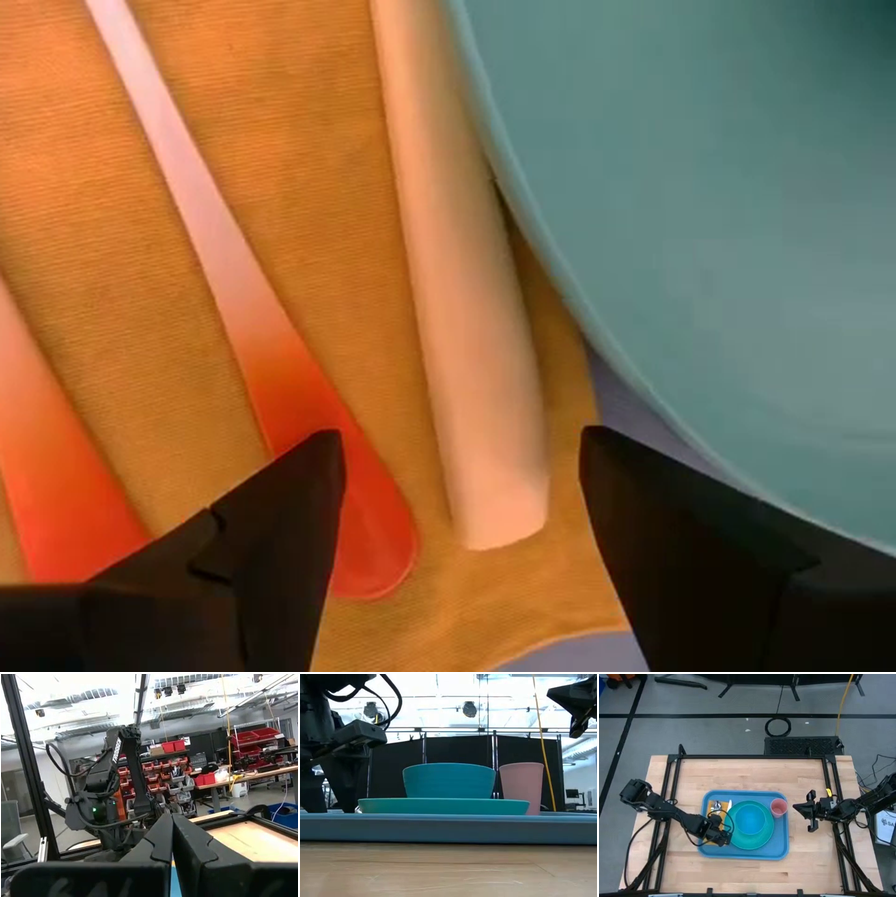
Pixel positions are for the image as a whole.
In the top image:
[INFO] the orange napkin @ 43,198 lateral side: left
